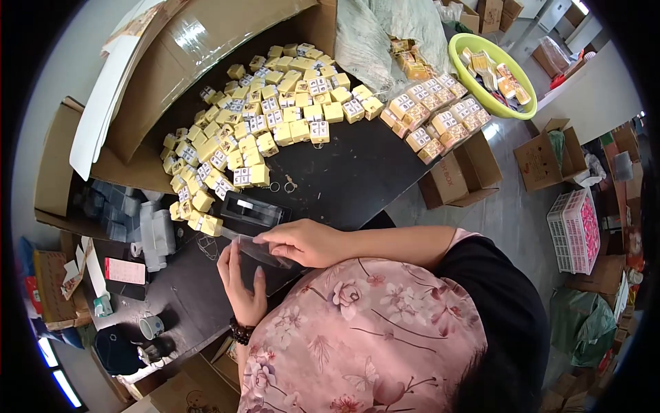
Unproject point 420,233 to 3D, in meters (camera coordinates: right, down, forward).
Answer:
(0.139, 0.037, 0.326)

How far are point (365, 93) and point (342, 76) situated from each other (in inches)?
3.35

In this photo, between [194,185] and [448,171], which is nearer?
[194,185]

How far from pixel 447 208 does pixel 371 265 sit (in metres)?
0.959

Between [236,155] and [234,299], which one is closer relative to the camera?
[234,299]

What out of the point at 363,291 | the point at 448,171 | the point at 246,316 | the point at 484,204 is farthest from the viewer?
the point at 484,204

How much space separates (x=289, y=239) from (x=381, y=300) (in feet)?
0.489

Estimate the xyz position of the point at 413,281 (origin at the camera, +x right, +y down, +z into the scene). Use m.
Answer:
(0.091, 0.082, 0.223)

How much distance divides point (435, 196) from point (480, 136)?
0.407 metres

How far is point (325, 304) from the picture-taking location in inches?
9.28

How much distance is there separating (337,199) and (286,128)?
209 millimetres

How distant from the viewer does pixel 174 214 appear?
0.451 metres

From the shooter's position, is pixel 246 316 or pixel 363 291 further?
pixel 246 316

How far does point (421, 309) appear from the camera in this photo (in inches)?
7.13

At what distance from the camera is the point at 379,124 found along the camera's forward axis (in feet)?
1.649

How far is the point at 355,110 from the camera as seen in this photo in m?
0.468

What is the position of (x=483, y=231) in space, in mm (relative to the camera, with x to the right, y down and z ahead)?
(899, 125, 1040)

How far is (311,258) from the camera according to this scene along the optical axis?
0.294 metres

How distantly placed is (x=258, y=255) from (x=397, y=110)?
433mm

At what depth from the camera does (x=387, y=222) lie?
0.563 metres

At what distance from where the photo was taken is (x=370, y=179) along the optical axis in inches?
19.11

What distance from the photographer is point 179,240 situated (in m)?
0.486

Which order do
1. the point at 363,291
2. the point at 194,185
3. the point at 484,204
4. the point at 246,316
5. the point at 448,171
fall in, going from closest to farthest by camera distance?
1. the point at 363,291
2. the point at 246,316
3. the point at 194,185
4. the point at 448,171
5. the point at 484,204
